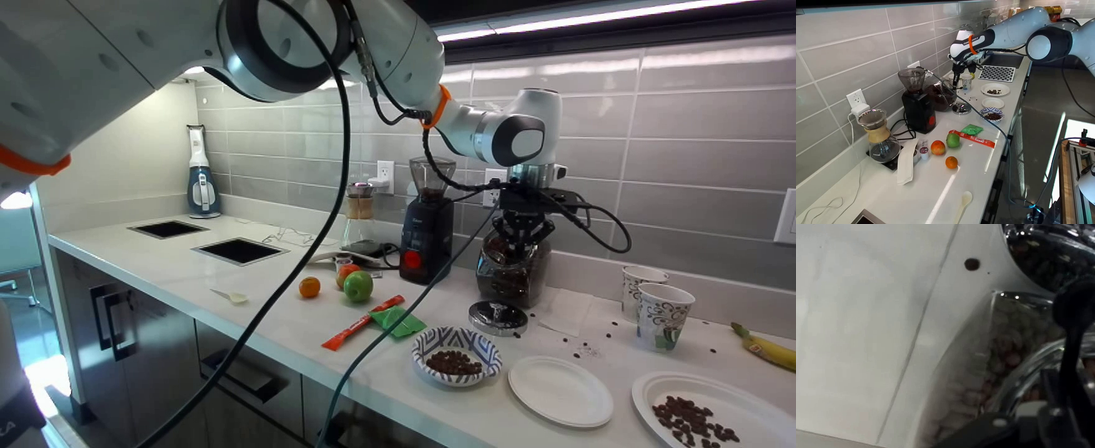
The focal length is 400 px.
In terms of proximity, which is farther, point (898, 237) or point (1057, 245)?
point (898, 237)

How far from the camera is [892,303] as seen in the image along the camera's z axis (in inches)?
11.90

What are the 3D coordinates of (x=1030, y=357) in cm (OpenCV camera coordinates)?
(3.9, 1.0, 17.7)

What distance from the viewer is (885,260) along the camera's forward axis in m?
0.286

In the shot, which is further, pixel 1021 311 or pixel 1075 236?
pixel 1075 236

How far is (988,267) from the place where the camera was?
280 millimetres

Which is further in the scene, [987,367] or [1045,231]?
[1045,231]

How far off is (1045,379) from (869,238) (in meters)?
0.176

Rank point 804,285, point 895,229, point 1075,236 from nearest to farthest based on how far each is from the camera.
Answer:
point 1075,236 < point 895,229 < point 804,285

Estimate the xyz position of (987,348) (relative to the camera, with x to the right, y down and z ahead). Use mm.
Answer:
(21, 6, 199)

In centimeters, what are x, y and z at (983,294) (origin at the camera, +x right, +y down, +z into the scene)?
(2.8, -3.1, 29.1)

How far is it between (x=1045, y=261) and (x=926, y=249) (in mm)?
82

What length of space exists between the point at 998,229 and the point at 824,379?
191 millimetres

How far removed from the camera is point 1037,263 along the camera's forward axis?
25.9 cm

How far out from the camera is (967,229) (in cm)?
26.9

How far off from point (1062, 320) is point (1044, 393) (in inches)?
1.10

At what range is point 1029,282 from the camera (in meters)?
0.282

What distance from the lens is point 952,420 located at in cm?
20.5

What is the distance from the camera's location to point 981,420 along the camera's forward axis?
0.119m

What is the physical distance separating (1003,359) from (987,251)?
105 mm

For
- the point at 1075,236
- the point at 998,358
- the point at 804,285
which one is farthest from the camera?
the point at 804,285

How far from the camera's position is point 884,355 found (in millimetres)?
327

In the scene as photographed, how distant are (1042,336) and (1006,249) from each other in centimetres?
9.6
